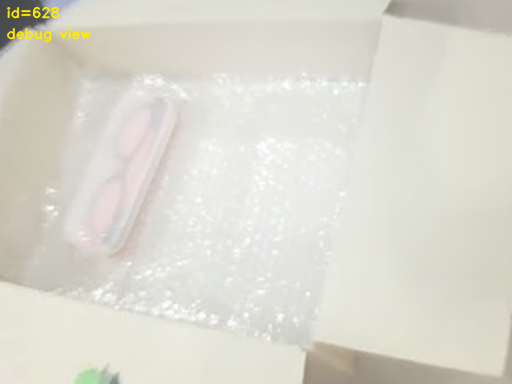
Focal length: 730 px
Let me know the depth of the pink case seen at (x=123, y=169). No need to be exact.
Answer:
65 cm.
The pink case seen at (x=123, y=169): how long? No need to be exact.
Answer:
16 cm.
